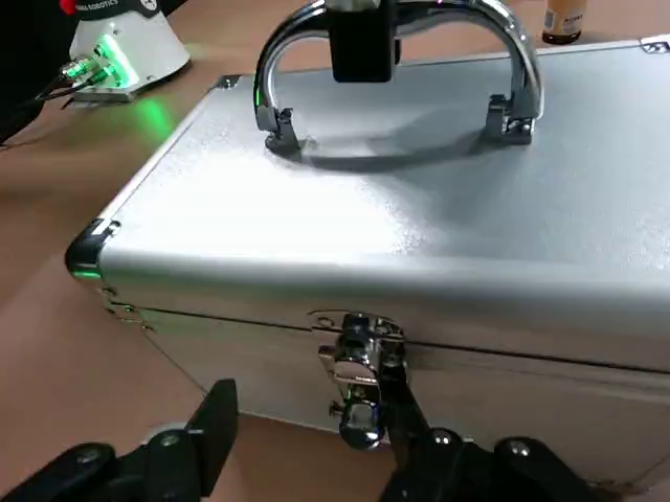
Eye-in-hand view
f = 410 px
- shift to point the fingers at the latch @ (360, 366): right: 2 cm, up: 2 cm
